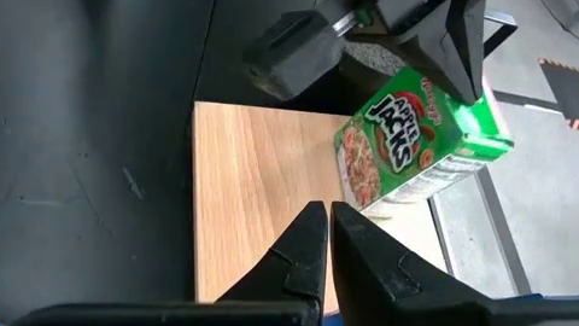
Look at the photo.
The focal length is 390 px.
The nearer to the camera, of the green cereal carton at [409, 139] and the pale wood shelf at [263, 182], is the green cereal carton.
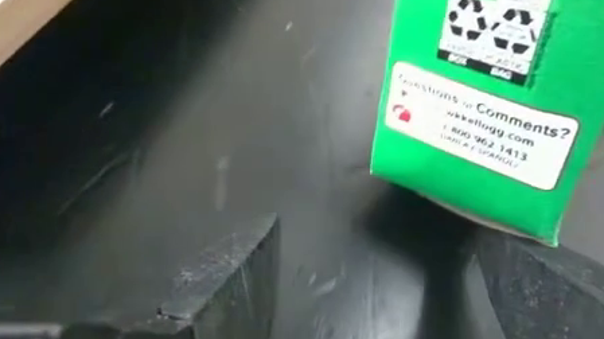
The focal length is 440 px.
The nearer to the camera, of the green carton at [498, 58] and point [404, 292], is the green carton at [498, 58].
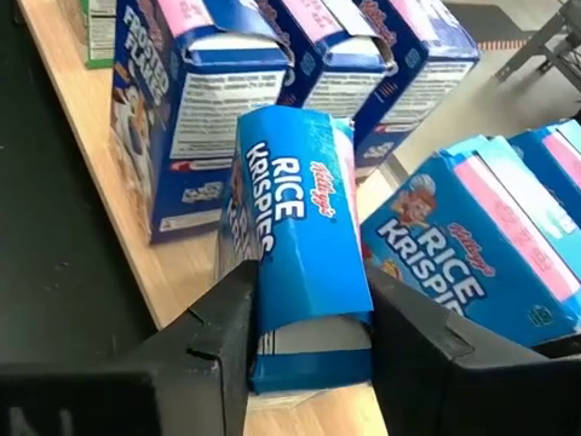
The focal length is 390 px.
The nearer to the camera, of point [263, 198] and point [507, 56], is point [263, 198].
